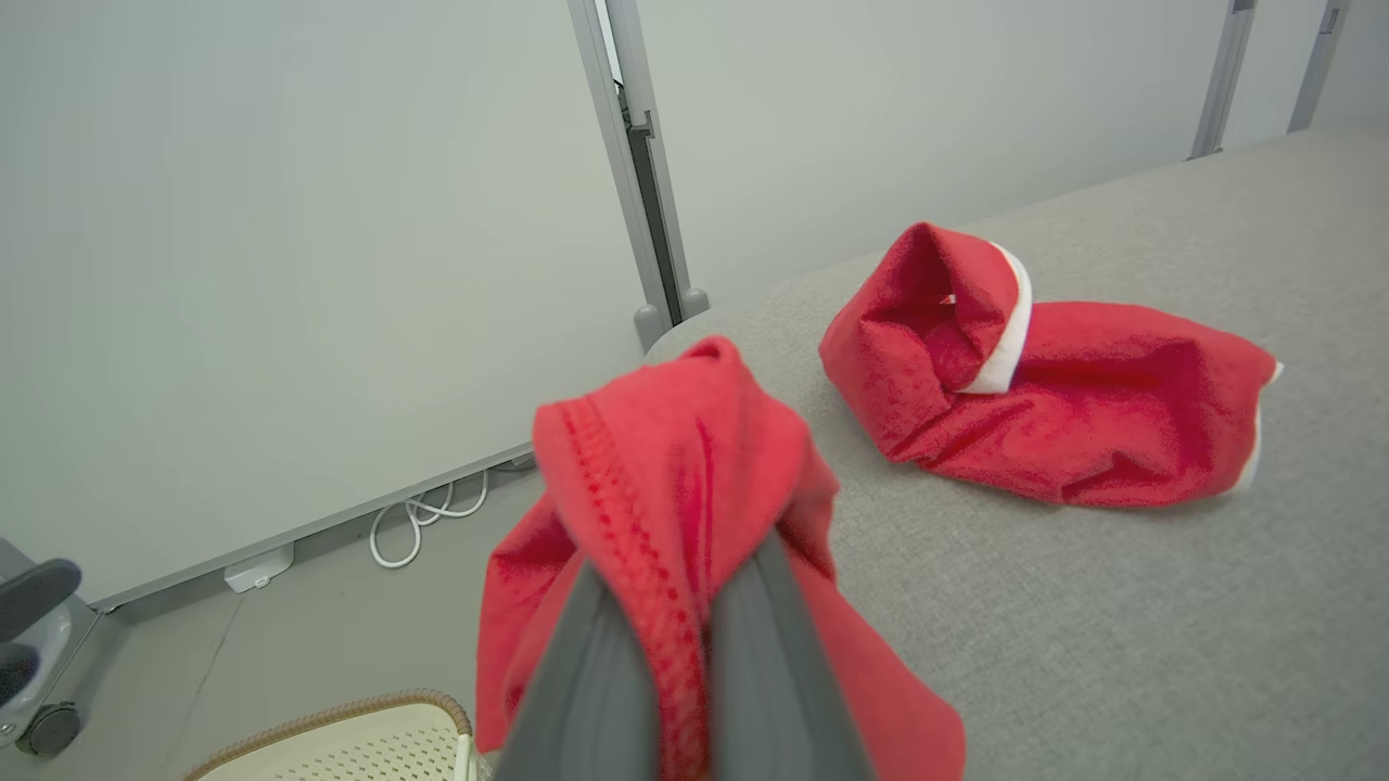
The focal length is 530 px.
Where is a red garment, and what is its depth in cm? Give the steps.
Position in the image: (1078, 402)
Opposite edges: (1014, 492), (1066, 303)
Apparent size = √((1066 − 1014)² + (492 − 303)²) = 196 px
Physical size ≈ 9.9 cm
Depth = focal length × physical size ÷ apparent size = 530 × 9.9 ÷ 196 = 26.8 cm
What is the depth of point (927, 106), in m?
0.794
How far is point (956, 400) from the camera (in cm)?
26.9
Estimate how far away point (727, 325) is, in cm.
48.0
